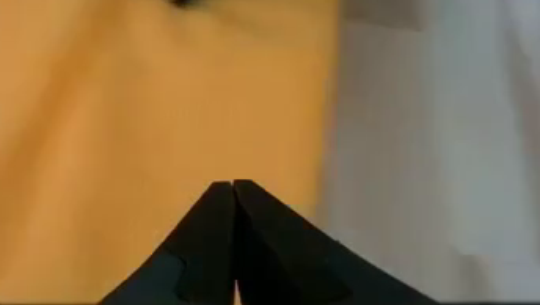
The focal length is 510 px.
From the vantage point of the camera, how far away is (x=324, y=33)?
22.0 cm

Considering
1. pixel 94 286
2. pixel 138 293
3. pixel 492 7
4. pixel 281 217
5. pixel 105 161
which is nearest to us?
pixel 138 293

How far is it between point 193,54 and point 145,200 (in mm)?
66

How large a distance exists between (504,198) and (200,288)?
0.165m

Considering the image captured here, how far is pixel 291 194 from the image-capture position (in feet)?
0.592

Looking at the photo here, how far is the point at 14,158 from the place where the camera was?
16.1 centimetres

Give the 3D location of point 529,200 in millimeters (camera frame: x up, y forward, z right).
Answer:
(-16, 201, 91)

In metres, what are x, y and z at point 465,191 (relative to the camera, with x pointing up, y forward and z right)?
(-0.013, 0.198, 0.068)

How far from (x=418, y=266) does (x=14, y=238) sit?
131 millimetres

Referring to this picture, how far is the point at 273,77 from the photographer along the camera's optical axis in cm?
20.3

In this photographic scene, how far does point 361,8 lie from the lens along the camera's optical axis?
9.22 inches

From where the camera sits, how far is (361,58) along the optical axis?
219mm

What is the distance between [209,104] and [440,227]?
91mm

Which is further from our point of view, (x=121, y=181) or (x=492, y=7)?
(x=492, y=7)

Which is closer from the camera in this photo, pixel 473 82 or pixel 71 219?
pixel 71 219

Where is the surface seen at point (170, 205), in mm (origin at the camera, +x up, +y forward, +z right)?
(-18, 169, -34)

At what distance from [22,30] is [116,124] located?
0.187ft

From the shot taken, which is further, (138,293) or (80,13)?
(80,13)

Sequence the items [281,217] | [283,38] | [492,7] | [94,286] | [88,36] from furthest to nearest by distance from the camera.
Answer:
[492,7]
[283,38]
[88,36]
[94,286]
[281,217]

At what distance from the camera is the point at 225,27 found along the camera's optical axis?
0.210 metres

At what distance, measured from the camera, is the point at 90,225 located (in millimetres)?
159

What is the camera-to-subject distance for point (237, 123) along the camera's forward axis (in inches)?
7.46
